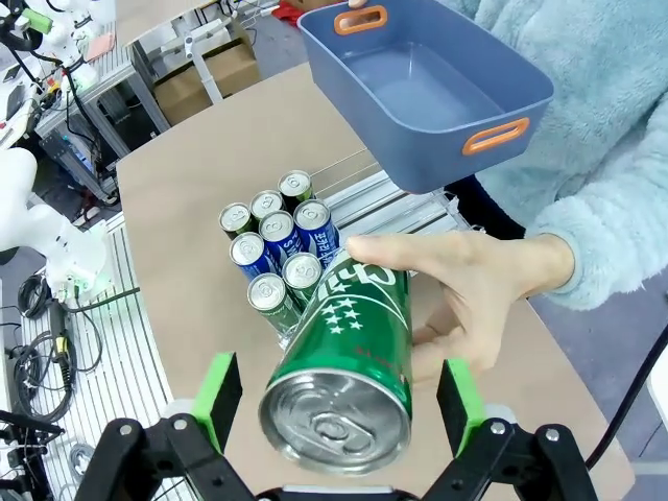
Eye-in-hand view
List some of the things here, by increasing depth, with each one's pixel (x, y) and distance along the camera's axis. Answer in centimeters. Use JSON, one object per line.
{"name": "blue soda can", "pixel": [248, 251], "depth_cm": 51.2}
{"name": "blue soda can", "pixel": [281, 236], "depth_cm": 51.5}
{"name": "blue soda can", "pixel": [319, 237], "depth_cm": 53.2}
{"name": "cardboard box", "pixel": [181, 94], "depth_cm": 177.5}

